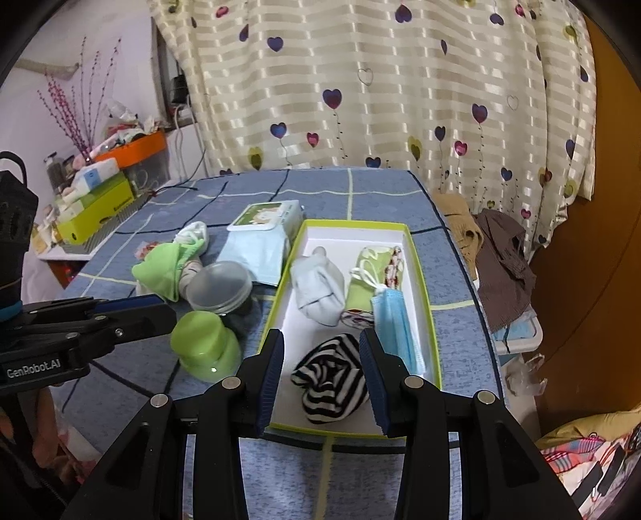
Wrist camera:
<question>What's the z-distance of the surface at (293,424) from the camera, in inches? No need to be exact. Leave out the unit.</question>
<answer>7</answer>
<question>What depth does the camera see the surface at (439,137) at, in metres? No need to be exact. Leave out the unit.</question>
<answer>0.56</answer>
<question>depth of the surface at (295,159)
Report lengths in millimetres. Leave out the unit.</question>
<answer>662</answer>
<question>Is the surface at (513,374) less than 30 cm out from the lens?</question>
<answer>nope</answer>
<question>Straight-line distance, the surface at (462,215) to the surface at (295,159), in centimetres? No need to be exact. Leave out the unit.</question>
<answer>49</answer>
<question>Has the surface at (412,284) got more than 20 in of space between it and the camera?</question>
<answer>nope</answer>
